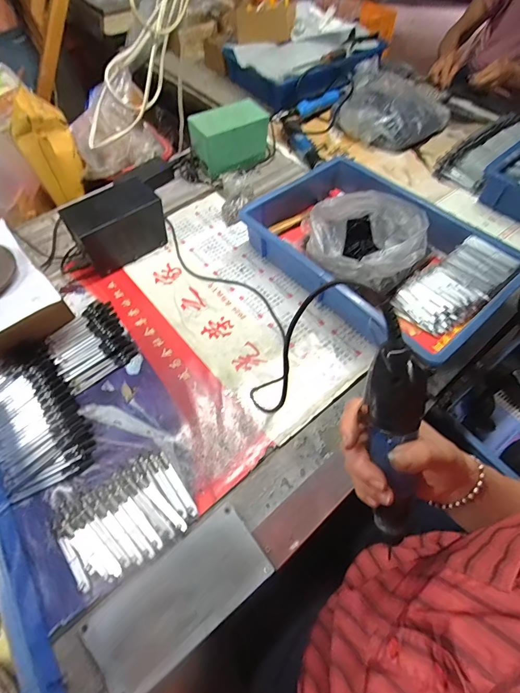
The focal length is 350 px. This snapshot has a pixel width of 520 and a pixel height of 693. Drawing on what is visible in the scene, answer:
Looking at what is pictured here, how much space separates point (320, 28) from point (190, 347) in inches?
40.95

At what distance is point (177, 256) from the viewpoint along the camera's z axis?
0.690 meters

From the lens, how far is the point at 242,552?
415 millimetres

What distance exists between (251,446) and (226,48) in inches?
42.08

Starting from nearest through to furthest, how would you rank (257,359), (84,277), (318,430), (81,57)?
(318,430)
(257,359)
(84,277)
(81,57)

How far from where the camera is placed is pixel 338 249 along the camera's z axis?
0.609 m

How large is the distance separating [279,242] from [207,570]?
1.618 feet

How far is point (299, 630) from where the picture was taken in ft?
1.633

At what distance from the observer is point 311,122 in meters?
0.942

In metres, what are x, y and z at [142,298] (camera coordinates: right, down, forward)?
(-0.214, -0.088, 0.637)

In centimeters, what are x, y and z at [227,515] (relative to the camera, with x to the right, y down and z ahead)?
(-4.1, 21.2, 44.0)

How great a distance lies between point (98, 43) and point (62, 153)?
831 millimetres

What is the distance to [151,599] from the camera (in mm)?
391

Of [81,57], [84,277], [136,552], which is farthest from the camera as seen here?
[81,57]

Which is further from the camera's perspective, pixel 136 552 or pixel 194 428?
pixel 194 428

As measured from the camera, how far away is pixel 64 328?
1.945 feet

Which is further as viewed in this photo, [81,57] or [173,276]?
[81,57]

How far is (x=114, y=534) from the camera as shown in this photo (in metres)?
0.426

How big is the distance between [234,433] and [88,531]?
0.214m

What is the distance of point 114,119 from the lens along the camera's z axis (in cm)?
78.7

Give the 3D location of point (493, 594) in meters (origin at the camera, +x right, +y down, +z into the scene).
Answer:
(0.167, 0.177, 0.251)

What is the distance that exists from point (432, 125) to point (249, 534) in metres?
1.002
